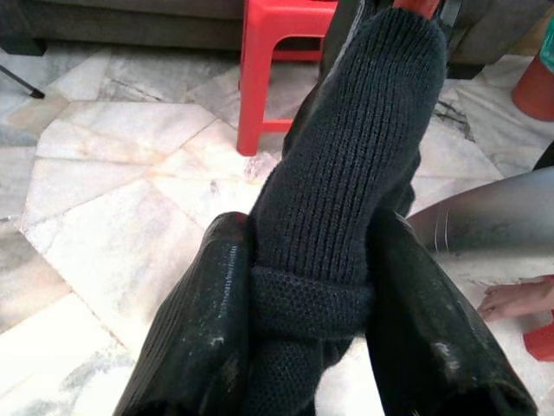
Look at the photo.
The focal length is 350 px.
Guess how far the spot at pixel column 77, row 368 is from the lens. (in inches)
29.3 in
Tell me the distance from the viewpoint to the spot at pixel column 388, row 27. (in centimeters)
7.6 cm
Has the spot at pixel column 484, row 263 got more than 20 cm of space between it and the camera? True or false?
True
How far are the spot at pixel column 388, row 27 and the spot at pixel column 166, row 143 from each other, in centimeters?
105.8 cm
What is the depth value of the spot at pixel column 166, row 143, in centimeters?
105.6 cm
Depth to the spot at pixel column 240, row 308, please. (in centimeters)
6.3 cm
